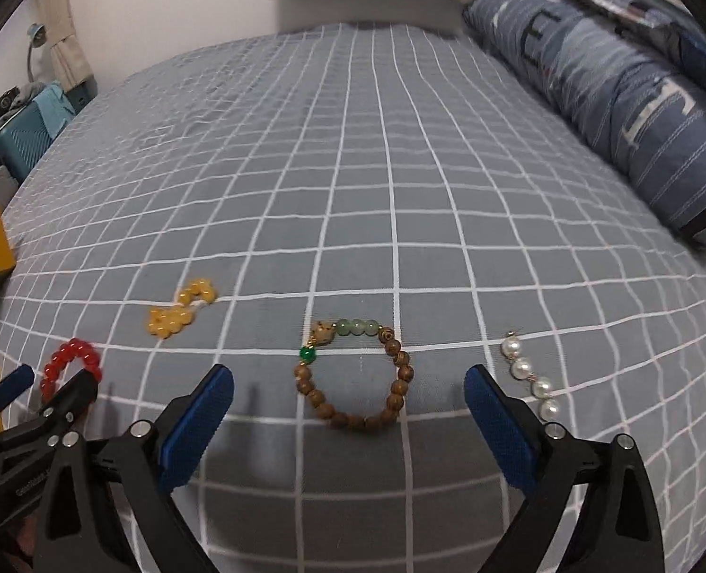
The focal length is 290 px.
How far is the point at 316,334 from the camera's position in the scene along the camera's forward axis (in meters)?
0.151

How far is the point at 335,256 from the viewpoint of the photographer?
19.0 centimetres

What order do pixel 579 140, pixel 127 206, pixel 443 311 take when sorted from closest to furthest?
pixel 443 311
pixel 127 206
pixel 579 140

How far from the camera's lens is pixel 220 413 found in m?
0.094

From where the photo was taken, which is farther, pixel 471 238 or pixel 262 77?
pixel 262 77

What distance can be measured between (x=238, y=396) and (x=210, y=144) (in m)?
0.328

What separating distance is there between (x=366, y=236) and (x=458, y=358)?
0.337 feet

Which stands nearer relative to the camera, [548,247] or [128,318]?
[128,318]

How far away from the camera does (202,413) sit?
0.080m

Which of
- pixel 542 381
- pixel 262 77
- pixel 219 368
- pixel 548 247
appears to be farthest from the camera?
pixel 262 77

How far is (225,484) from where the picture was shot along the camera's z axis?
4.22 inches

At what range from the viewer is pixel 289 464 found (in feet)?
0.378

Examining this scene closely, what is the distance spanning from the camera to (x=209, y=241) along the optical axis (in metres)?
0.203

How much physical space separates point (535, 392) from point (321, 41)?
859 mm

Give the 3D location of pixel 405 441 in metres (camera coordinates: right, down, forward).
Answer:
(0.025, 0.073, 0.122)

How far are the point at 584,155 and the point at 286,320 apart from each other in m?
0.489

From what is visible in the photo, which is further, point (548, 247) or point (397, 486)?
point (548, 247)

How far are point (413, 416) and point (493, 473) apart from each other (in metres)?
0.053

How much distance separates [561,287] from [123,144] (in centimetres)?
67.9

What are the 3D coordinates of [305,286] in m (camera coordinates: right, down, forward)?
(-0.028, 0.000, 0.175)

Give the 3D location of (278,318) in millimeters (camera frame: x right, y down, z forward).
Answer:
(-43, 18, 162)

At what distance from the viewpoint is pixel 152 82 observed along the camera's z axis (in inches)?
21.85

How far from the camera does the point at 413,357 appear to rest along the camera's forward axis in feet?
0.482
